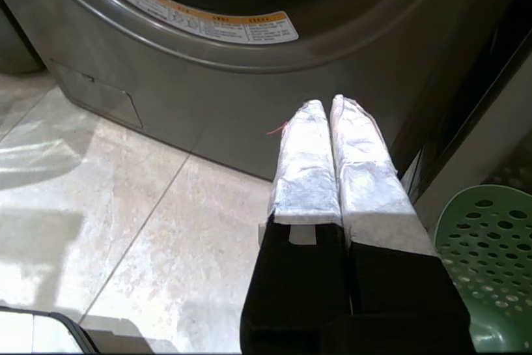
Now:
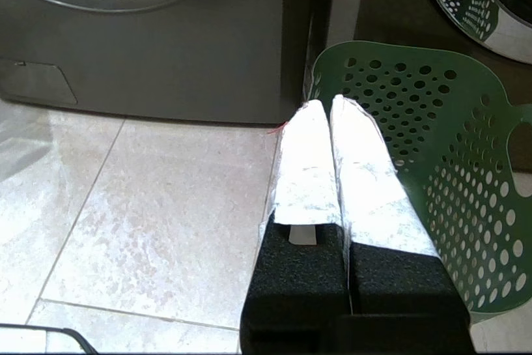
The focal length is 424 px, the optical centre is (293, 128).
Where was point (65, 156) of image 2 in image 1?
[118, 186]
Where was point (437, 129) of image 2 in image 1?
out of view
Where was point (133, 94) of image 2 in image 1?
[203, 137]
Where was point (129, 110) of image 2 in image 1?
[195, 148]
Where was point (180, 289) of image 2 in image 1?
out of view
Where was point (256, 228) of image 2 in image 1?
hidden
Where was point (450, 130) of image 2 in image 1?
out of view
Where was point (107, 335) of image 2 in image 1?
out of view
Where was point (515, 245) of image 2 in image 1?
out of view
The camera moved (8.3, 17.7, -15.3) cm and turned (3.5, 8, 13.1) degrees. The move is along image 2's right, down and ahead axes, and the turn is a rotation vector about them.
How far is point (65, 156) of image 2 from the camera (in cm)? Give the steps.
Same point in image 1: (118, 186)
Lens distortion: small
Corrected for the turn = (118, 186) rotated by (-3.5, -8, -13.1) degrees = (64, 266)
Parallax in y = 266 - 156 = 110 px
Pixels from centre = 266 - 128 = 138 px
Depth = (focal length · move down - pixels from centre · move ahead) / parallax = (424 · 17.7 - 138 · (-15.3)) / 110 = (7504.8 - (-2111.4)) / 110 = 9616.2 / 110 = 87.4 cm
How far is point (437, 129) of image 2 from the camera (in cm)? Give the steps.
Same point in image 1: out of view, so can't triangulate
Depth ≈ 74.3 cm
